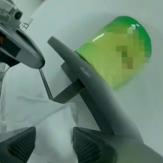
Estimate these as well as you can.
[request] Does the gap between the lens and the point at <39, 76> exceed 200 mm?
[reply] Yes.
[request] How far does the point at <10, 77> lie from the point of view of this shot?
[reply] 524 mm.
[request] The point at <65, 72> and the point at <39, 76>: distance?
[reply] 150 mm.
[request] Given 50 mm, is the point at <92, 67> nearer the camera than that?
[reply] No.
